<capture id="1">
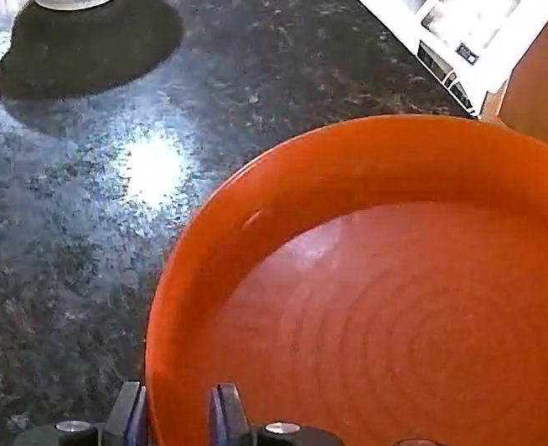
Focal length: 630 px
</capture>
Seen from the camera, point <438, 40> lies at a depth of 1576 mm.
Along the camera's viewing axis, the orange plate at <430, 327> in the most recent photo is 197 mm out.
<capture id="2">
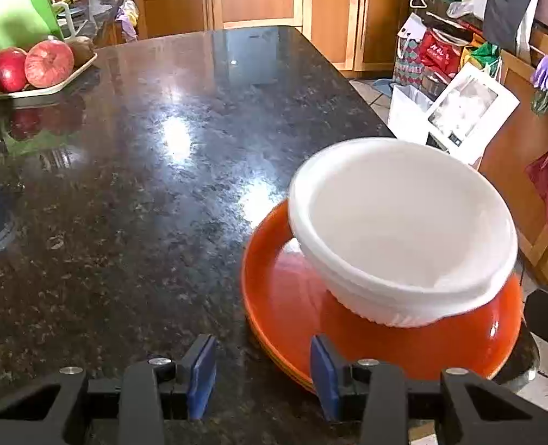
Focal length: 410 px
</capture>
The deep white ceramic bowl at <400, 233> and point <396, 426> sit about 208 mm from each other.
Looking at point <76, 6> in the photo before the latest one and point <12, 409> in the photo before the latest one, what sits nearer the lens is point <12, 409> in the photo before the latest one.
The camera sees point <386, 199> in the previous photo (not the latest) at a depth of 229 mm.
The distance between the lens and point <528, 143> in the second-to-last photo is 224 mm.
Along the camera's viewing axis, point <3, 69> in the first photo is 320 mm out.
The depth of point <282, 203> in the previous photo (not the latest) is 216 mm.
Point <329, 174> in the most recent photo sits 245 mm from the camera.
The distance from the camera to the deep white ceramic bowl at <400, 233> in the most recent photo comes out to 264 mm.
